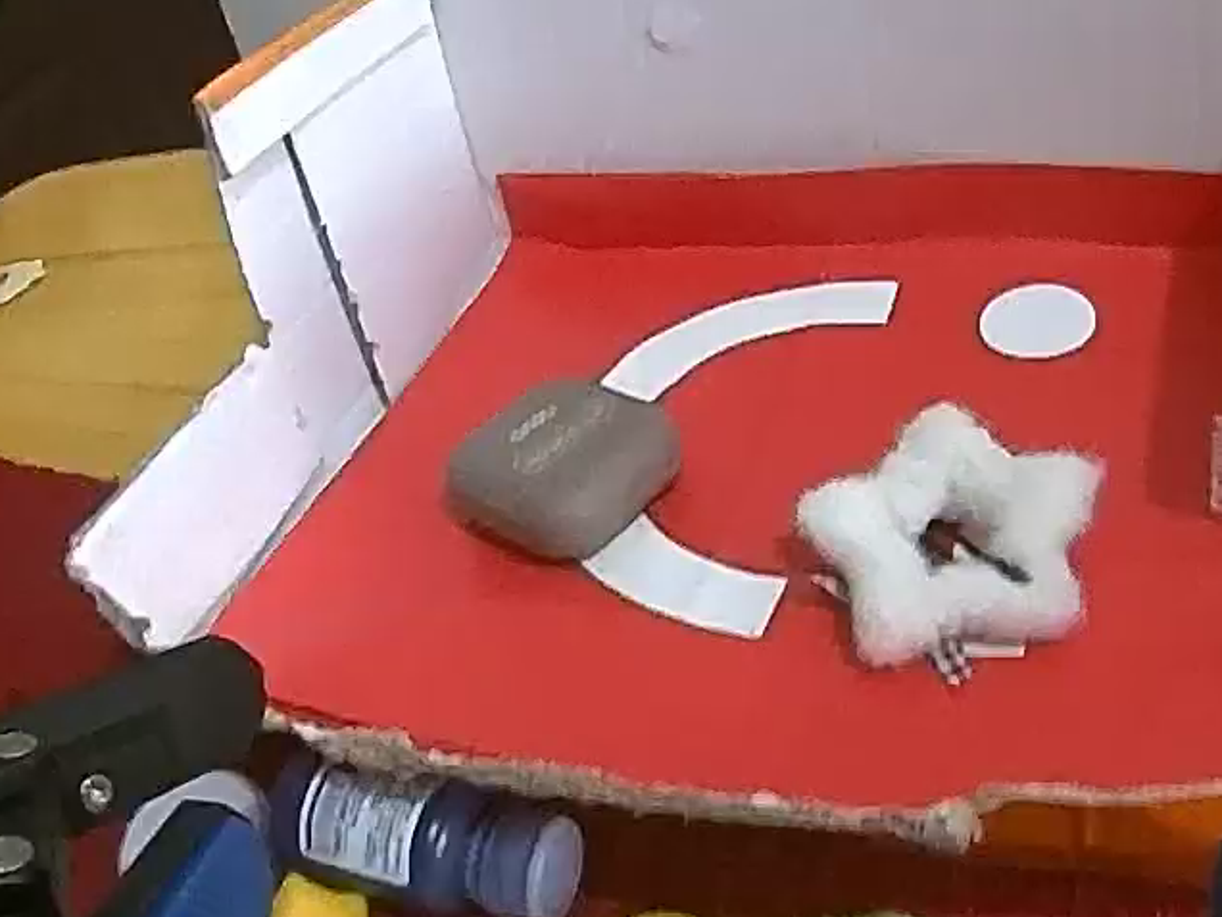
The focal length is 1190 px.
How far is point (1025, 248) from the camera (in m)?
0.34
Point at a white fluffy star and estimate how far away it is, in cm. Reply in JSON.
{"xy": [953, 535], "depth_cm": 25.4}
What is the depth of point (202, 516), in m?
0.28
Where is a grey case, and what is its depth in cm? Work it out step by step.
Position in the image: (560, 458)
Edges: (484, 536), (639, 401)
Size in pixels = √((639 − 484)² + (536 − 401)²) = 206 px
Real size ≈ 5.0 cm
Depth = focal length × real size ÷ size in pixels = 1190 × 5.0 ÷ 206 = 28.9 cm
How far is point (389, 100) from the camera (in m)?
0.33
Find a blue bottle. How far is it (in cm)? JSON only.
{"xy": [423, 833], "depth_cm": 20.1}
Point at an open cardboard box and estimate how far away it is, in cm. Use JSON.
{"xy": [840, 25], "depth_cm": 31.8}
